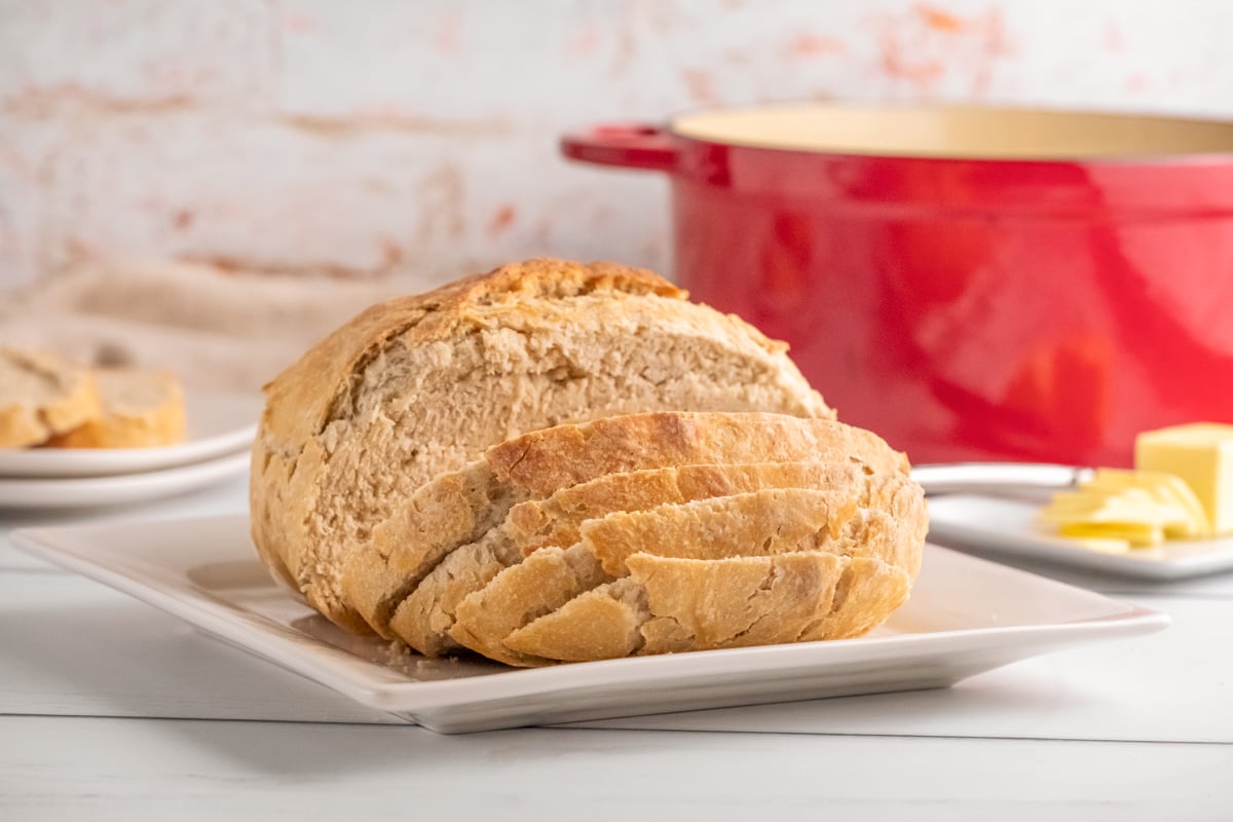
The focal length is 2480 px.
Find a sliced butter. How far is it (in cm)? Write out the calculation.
Pixel: (1127, 511)
Edges: (1041, 512), (1202, 508)
Apparent size = √((1202 - 1041)² + (512 - 508)²) = 161 px
Physical size ≈ 5.7 cm
Depth = focal length · physical size / apparent size = 2480 · 5.7 / 161 = 87.8 cm
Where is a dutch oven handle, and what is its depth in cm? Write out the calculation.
Pixel: (623, 147)
Edges: (561, 143), (676, 149)
Apparent size = √((676 - 561)² + (149 - 143)²) = 115 px
Physical size ≈ 4.9 cm
Depth = focal length · physical size / apparent size = 2480 · 4.9 / 115 = 105.7 cm
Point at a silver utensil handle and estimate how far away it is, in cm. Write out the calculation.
Pixel: (997, 477)
Edges: (912, 478), (1090, 476)
Apparent size = √((1090 - 912)² + (478 - 476)²) = 178 px
Physical size ≈ 6.6 cm
Depth = focal length · physical size / apparent size = 2480 · 6.6 / 178 = 92.0 cm
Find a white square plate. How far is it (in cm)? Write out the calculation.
Pixel: (506, 698)
Edges: (13, 533), (1153, 629)
Apparent size = √((1153 - 13)² + (629 - 533)²) = 1144 px
Physical size ≈ 32.0 cm
Depth = focal length · physical size / apparent size = 2480 · 32.0 / 1144 = 69.4 cm
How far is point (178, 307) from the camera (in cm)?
129.1
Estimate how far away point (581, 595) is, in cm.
66.6
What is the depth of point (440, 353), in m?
0.717
